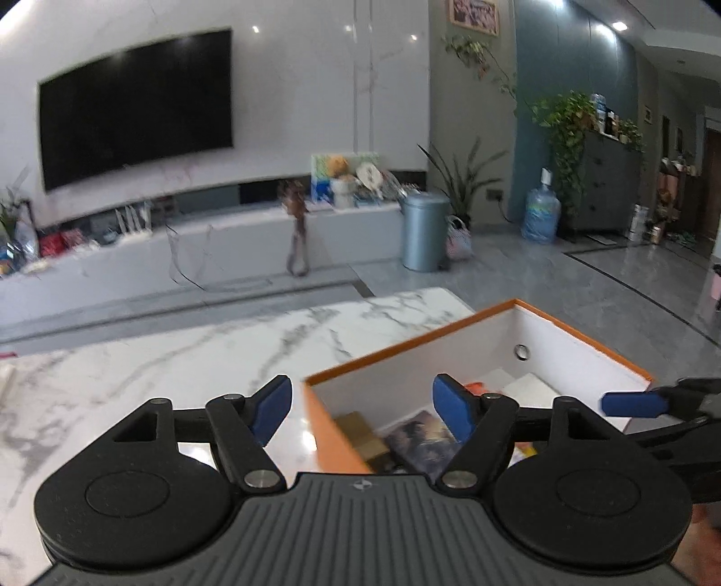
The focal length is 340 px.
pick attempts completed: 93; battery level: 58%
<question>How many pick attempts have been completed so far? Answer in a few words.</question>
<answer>93 pick attempts</answer>
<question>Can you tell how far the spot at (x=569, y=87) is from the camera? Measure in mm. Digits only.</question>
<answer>2077</answer>
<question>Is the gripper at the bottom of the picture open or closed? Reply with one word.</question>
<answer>Open</answer>
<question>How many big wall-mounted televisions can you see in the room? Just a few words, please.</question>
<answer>One television</answer>
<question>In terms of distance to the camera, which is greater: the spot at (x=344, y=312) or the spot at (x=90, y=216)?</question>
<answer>spot at (x=90, y=216)</answer>
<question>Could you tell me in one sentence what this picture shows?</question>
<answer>A black gripper is held over a white marble-patterned table with an open box of assorted items on it, in a room with a large wall-mounted TV, potted plants and a grey tiled floor.</answer>
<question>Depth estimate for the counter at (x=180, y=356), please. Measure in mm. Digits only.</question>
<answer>490</answer>
